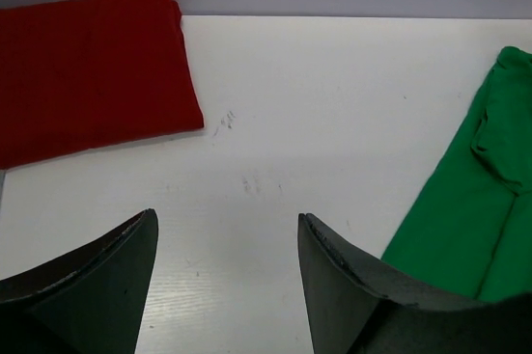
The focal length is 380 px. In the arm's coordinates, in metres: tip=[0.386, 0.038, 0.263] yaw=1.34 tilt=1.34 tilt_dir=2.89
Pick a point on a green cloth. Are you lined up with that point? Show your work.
Green cloth: pixel (472, 238)
Where the gripper would land, going straight down: (210, 304)
Offset right in the picture ≈ 0.293 m
Offset up in the picture ≈ 0.078 m
Picture right, in the arm's axes = (cos(yaw), sin(yaw)) = (cos(1.34), sin(1.34)) = (0.229, 0.973)
Picture up, in the arm's axes = (-sin(yaw), cos(yaw)) = (-0.973, 0.229)
Move = offset right · picture right + offset up · picture up = 0.293 · (0.229, 0.973) + 0.078 · (-0.973, 0.229) = (-0.009, 0.303) m
Goal = tip + move = (0.386, 0.038) + (-0.009, 0.303) = (0.377, 0.341) m
Distance to move = √((-0.009)² + 0.303²) = 0.303 m
Lined up (within 0.02 m)? 0.303 ≥ 0.02, so no
